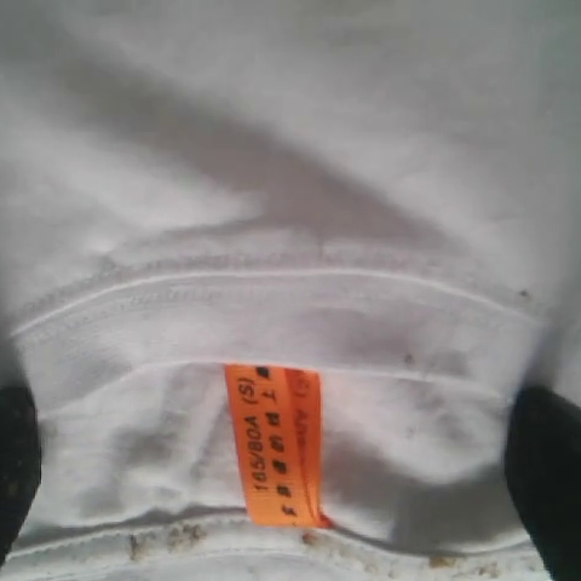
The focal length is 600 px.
[request] In the left-right direction, how far is the T-shirt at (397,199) from the fingers? A rough figure will do. Don't use digits.
[reply] right by two centimetres
[request] Looking through the gripper camera, what's the vertical distance between the gripper's aim line and the T-shirt? A rough figure will do. Don't use digits.
[reply] up by five centimetres
